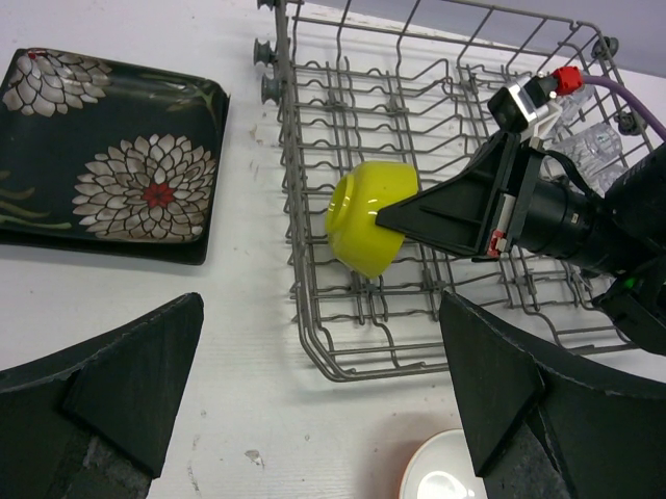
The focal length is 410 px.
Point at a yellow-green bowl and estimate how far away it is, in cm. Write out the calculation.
Location: (366, 246)
Edges: (353, 269), (383, 162)
Span in pixels = sqrt((383 - 353)**2 + (269 - 162)**2) = 111 px
Physical span ~ 9.6 cm
Depth = focal length * physical span / span in pixels = 410 * 9.6 / 111 = 35.5 cm
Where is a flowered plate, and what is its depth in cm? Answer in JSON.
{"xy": [111, 145], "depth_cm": 39.3}
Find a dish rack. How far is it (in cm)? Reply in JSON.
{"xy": [364, 87], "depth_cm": 52.3}
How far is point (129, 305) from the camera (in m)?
0.363
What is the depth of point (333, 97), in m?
0.501
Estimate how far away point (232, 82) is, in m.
0.479
